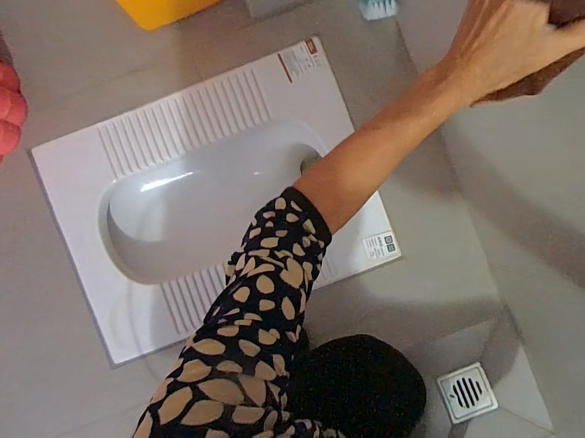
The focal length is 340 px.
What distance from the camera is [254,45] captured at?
65.9 cm

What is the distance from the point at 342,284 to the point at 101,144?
530mm

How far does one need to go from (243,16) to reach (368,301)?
0.593m

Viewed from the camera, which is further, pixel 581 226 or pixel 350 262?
pixel 350 262

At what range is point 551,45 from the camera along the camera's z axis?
24.5 cm

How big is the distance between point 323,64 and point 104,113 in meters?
0.459

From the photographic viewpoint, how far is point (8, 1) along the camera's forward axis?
2.100 ft

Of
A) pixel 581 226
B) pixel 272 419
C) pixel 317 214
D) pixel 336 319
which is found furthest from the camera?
pixel 336 319

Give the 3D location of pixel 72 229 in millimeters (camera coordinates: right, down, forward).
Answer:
(-416, 19, 638)

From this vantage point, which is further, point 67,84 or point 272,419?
point 67,84

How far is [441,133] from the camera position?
1.988 ft

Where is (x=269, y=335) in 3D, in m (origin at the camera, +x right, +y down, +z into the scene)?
(-0.015, 0.077, 0.223)

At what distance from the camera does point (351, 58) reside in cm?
63.5

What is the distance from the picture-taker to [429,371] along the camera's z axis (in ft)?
2.184

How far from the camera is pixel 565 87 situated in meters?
0.396

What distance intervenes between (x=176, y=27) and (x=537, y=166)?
2.109ft

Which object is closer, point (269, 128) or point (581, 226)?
point (581, 226)

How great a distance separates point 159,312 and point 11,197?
374 mm

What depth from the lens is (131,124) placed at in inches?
25.55

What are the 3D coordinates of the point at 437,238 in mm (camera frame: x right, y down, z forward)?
(276, 38, 642)

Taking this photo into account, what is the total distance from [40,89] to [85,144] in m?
0.135

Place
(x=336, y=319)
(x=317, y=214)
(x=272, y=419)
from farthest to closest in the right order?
1. (x=336, y=319)
2. (x=317, y=214)
3. (x=272, y=419)

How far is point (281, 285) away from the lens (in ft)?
0.822
